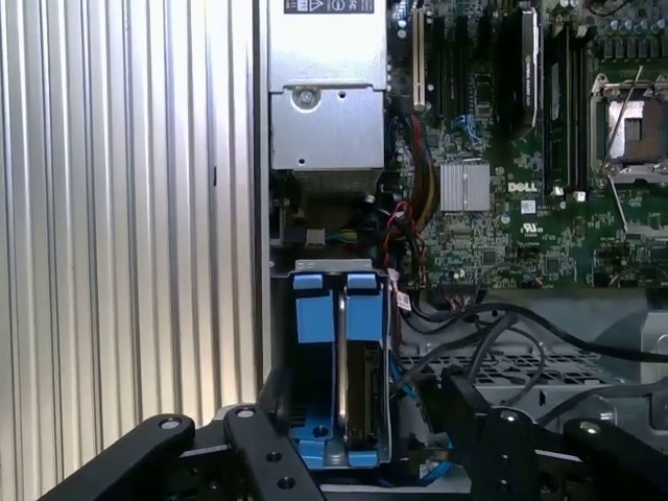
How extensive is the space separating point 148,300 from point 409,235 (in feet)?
0.845

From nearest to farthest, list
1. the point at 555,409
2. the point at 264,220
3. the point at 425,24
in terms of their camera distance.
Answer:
the point at 264,220 < the point at 555,409 < the point at 425,24

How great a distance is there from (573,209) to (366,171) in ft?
0.794

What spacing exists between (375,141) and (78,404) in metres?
0.382

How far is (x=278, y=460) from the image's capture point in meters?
0.088

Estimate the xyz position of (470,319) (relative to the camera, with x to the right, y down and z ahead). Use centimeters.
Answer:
(12.4, 5.8, 37.3)

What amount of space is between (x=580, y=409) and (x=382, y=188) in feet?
0.730

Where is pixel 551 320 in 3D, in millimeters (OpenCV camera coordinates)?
(205, 61, 386)

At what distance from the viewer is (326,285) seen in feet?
0.798

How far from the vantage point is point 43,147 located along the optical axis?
39.3 centimetres

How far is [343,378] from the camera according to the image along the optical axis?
0.251m

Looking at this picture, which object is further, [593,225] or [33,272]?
[33,272]

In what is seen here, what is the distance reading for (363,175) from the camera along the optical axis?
0.815 ft

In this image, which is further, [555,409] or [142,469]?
[555,409]

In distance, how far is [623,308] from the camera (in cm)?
38.5

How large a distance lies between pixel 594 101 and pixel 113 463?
0.441 meters

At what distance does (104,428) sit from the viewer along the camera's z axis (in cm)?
39.5

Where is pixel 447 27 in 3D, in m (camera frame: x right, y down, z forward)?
(0.102, -0.205, 0.367)

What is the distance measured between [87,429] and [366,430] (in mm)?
304

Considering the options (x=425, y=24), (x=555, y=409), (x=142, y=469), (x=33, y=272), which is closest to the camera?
(x=142, y=469)

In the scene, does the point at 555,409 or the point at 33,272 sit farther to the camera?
the point at 33,272

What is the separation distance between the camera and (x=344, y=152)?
230 mm

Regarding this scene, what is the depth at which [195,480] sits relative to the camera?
3.78 inches
